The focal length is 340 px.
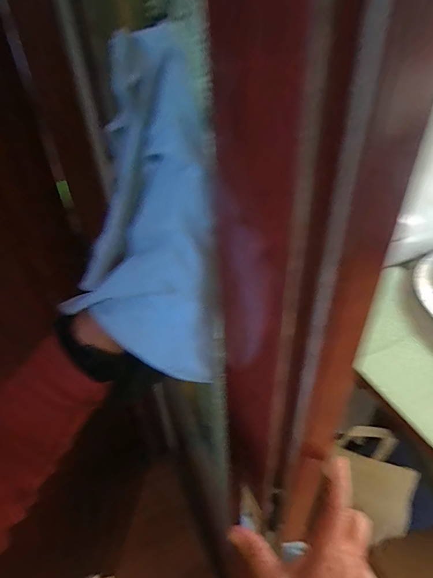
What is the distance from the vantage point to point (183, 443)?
123.4cm

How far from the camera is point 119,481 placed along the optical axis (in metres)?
1.220

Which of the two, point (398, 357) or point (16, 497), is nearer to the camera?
point (16, 497)

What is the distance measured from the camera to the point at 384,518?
96.6 centimetres

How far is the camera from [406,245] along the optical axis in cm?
148.2

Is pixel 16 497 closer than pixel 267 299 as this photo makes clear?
No

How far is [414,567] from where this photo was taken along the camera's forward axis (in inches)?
35.20

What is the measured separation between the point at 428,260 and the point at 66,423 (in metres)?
1.355

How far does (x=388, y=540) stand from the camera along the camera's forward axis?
96.9cm

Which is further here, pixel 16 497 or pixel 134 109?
pixel 16 497

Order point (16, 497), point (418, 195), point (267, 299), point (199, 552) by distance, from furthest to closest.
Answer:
1. point (418, 195)
2. point (199, 552)
3. point (16, 497)
4. point (267, 299)

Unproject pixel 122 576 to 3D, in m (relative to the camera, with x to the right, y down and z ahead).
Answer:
(-0.311, 0.947, 1.126)

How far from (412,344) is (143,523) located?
1.087 meters

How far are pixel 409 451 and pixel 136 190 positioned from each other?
1241 millimetres

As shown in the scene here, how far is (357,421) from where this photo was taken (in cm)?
110.9

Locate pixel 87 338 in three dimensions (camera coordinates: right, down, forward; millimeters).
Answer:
(-108, 41, 287)

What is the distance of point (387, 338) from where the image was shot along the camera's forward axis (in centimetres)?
107.4

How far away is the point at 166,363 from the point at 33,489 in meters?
0.175

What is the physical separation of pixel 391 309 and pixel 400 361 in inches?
8.05

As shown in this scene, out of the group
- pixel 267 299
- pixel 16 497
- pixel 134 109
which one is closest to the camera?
pixel 134 109

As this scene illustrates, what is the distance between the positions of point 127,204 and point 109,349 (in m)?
0.126

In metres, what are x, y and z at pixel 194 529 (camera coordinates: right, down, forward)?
(-0.075, 0.832, 1.180)

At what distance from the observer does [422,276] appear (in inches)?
46.86
